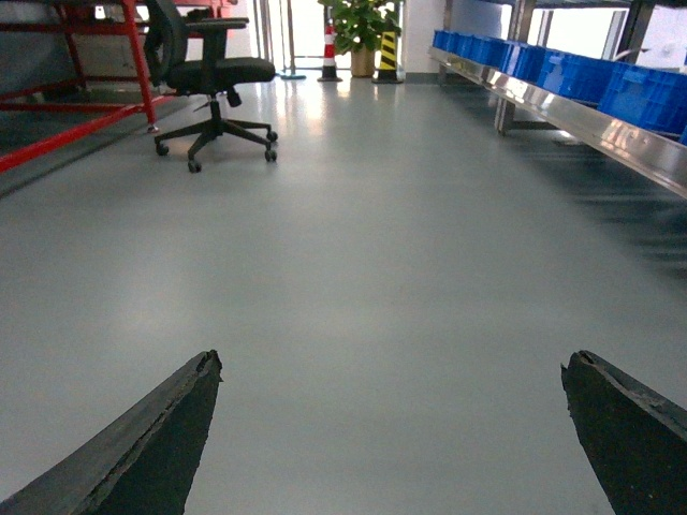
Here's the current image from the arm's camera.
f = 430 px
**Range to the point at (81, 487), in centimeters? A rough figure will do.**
The camera is 6 centimeters from the point at (81, 487).

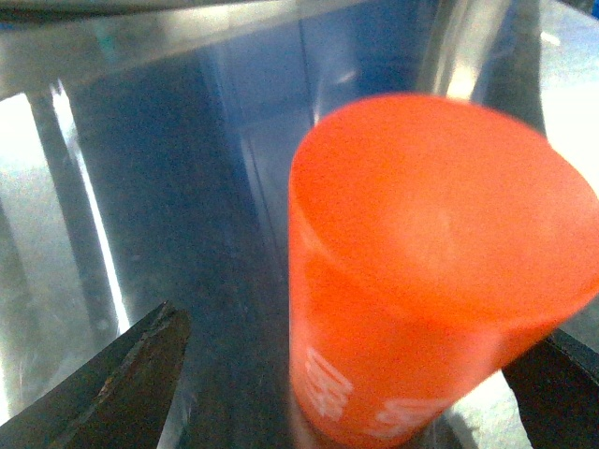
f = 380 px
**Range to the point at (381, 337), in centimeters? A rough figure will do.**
The camera is 6 centimeters from the point at (381, 337).

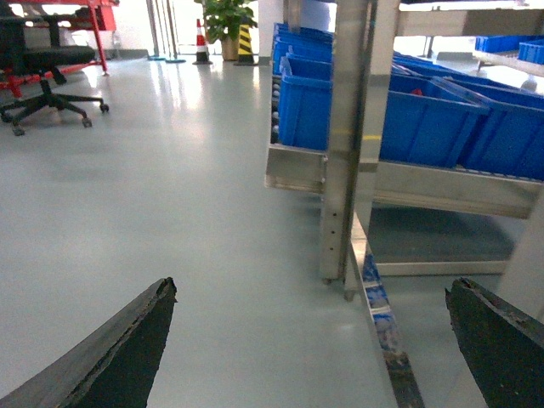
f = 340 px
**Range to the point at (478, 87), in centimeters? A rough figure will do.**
The camera is 111 centimeters from the point at (478, 87).

